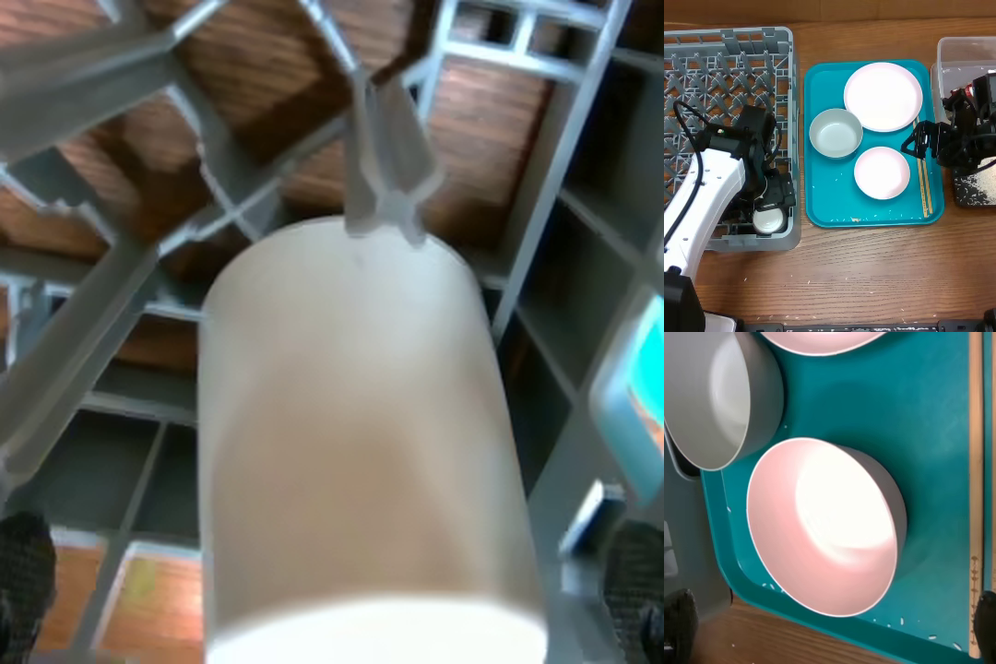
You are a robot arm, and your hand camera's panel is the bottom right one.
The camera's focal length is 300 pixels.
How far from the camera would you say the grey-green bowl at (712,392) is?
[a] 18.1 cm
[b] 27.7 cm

[b]

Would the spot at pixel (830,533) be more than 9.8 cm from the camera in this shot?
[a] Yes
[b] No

[a]

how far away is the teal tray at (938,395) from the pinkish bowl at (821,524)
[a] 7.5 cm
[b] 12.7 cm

[b]

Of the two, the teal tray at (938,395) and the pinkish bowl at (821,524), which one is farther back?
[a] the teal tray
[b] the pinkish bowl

[b]

